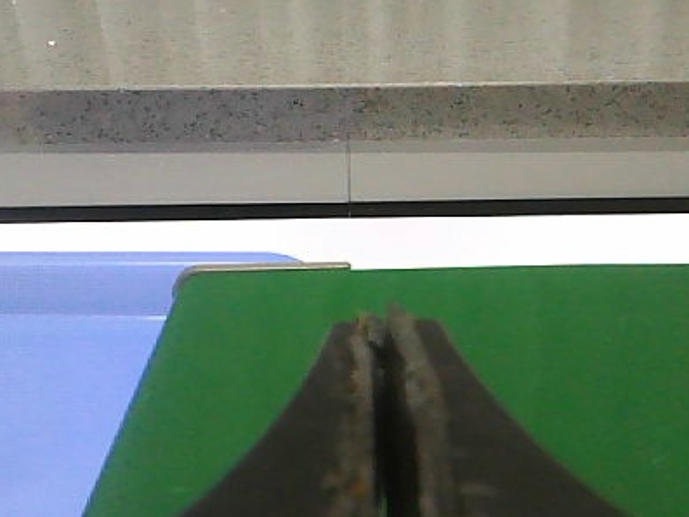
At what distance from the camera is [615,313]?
0.341 m

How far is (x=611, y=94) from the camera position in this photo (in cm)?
51.2

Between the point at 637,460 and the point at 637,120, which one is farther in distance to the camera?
the point at 637,120

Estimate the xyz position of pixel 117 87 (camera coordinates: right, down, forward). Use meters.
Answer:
(-0.139, -0.105, 0.526)

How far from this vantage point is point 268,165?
552 mm

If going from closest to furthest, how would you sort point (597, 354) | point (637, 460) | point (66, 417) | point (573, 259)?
point (637, 460) → point (597, 354) → point (66, 417) → point (573, 259)

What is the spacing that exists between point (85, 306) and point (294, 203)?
0.519ft

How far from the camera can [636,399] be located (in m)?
0.297

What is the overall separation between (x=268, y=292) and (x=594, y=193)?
280 millimetres

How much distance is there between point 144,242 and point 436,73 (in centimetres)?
21.2

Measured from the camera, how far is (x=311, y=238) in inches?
21.34

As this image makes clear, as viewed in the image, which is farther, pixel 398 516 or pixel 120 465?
pixel 120 465

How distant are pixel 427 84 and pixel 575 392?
26.7cm

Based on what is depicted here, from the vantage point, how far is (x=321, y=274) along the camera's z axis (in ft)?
1.224

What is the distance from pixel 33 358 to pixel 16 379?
0.61 inches

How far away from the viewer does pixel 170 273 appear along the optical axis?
0.459m

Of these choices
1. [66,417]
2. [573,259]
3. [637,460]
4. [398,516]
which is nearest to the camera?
[398,516]

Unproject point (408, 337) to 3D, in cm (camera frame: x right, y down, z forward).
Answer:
(0.8, 1.0, 10.5)

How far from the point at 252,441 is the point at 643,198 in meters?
0.365

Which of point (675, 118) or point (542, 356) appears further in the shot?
point (675, 118)

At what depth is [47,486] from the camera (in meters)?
0.365

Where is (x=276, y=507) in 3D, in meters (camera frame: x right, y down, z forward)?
(-0.005, 0.019, 0.069)

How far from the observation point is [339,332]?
108mm
